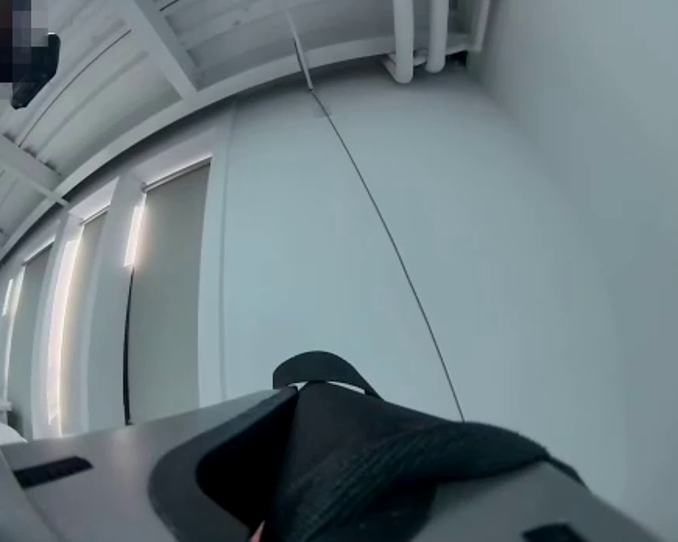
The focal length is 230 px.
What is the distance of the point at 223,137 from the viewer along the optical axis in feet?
3.630

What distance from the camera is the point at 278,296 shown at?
2.530 ft

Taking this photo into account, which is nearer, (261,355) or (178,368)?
(261,355)

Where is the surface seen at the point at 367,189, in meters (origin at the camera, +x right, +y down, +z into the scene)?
(0.110, -0.307, 0.872)

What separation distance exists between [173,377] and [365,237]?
107.6 centimetres

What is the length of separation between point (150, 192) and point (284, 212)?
1.310m

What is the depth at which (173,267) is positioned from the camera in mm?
1099

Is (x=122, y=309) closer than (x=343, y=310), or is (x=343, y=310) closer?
(x=343, y=310)

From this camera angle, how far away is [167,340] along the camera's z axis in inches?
37.78

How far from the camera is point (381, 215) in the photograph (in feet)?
2.705

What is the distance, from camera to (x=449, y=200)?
814 mm

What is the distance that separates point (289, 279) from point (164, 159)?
1.320 m

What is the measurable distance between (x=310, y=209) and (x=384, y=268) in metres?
0.354

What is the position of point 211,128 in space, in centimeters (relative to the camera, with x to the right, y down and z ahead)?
(-73.8, -87.6, 116.6)

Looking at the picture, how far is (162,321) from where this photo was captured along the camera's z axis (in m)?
0.998

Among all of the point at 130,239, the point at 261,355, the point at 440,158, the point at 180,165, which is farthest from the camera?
the point at 180,165

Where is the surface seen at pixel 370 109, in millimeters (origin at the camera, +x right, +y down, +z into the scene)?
(171, -779, 1033)

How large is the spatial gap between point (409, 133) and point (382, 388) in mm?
999

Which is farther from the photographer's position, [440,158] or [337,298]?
[440,158]

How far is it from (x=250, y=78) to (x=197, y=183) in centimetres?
71.0

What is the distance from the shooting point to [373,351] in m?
0.676

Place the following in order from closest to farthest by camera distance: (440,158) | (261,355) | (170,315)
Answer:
(261,355), (440,158), (170,315)

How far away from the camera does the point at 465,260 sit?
0.734m
